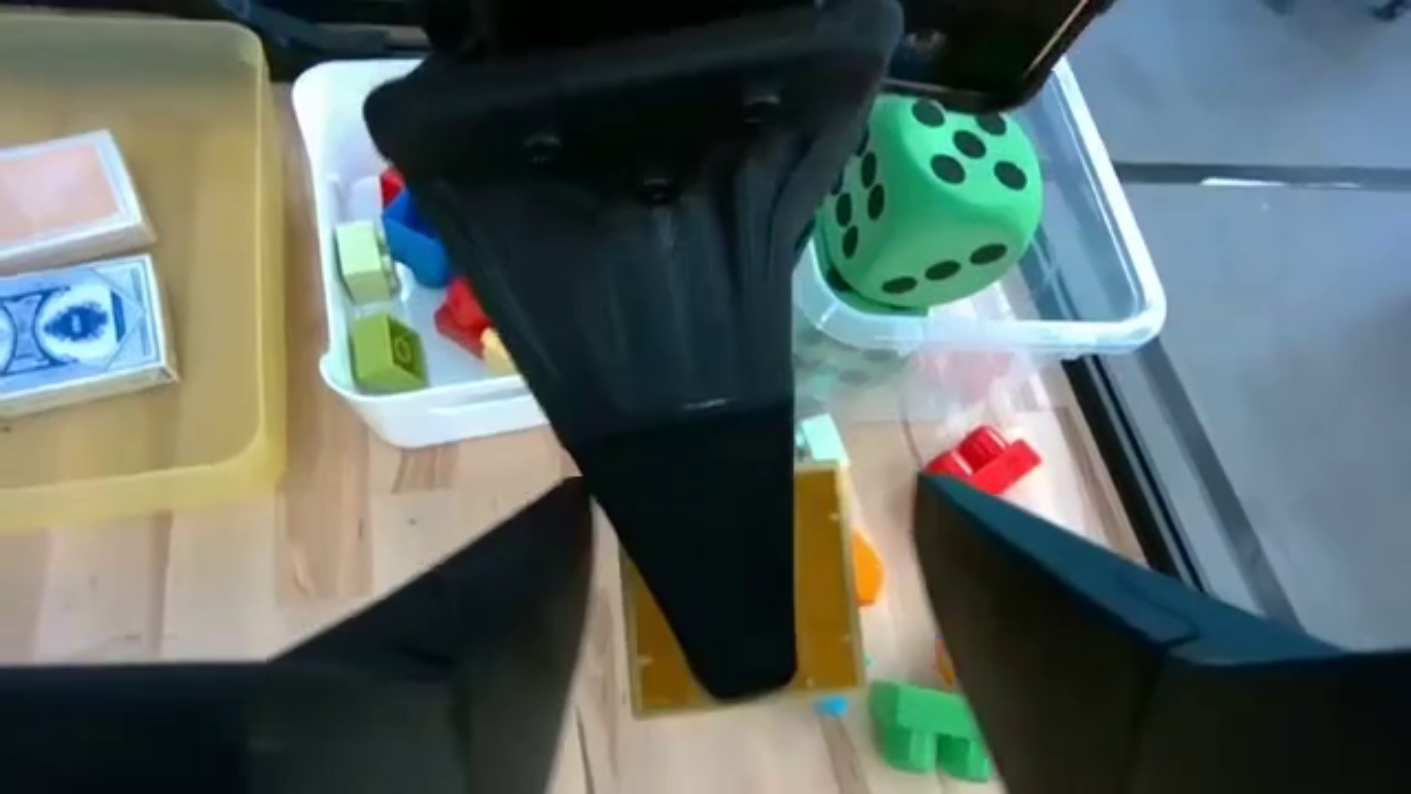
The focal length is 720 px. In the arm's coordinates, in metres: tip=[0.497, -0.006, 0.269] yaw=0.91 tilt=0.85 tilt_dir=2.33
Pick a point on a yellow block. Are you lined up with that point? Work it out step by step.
Yellow block: pixel (669, 693)
Spot straight below the gripper: (771, 513)
Gap right in the image ≈ -0.013 m
Gap up in the image ≈ -0.025 m
Image right, in the arm's axes = (cos(yaw), sin(yaw)) = (cos(0.91), sin(0.91)) = (0.614, 0.790)
Image up, in the arm's axes = (-sin(yaw), cos(yaw)) = (-0.790, 0.614)
Move = gap right × image right + gap up × image up = -0.013 × (0.614, 0.790) + (-0.025) × (-0.790, 0.614) = (0.012, -0.026) m
Target = tip + move = (0.497, -0.006) + (0.012, -0.026) = (0.509, -0.032) m
Length of the move = √(0.012² + (-0.026)²) = 0.029 m
Lined up (within 0.02 m)? 0.029 ≥ 0.02, so no
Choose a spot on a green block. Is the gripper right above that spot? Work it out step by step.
Green block: pixel (389, 356)
Spot straight below the gripper: (771, 513)
Gap right in the image ≈ -0.129 m
Gap up in the image ≈ 0.143 m
Image right, in the arm's axes = (cos(yaw), sin(yaw)) = (cos(0.91), sin(0.91)) = (0.614, 0.790)
Image up, in the arm's axes = (-sin(yaw), cos(yaw)) = (-0.790, 0.614)
Move = gap right × image right + gap up × image up = -0.129 × (0.614, 0.790) + 0.143 × (-0.790, 0.614) = (-0.192, -0.014) m
Target = tip + move = (0.497, -0.006) + (-0.192, -0.014) = (0.305, -0.020) m
Length of the move = √((-0.192)² + (-0.014)²) = 0.193 m
Lined up (within 0.02 m)? 0.193 ≥ 0.02, so no
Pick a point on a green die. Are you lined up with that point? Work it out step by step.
Green die: pixel (933, 208)
Spot straight below the gripper: (771, 513)
Gap right in the image ≈ 0.113 m
Gap up in the image ≈ 0.184 m
Image right, in the arm's axes = (cos(yaw), sin(yaw)) = (cos(0.91), sin(0.91)) = (0.614, 0.790)
Image up, in the arm's axes = (-sin(yaw), cos(yaw)) = (-0.790, 0.614)
Move = gap right × image right + gap up × image up = 0.113 × (0.614, 0.790) + 0.184 × (-0.790, 0.614) = (-0.076, 0.202) m
Target = tip + move = (0.497, -0.006) + (-0.076, 0.202) = (0.421, 0.196) m
Length of the move = √((-0.076)² + 0.202²) = 0.216 m
Lined up (within 0.02 m)? 0.216 ≥ 0.02, so no
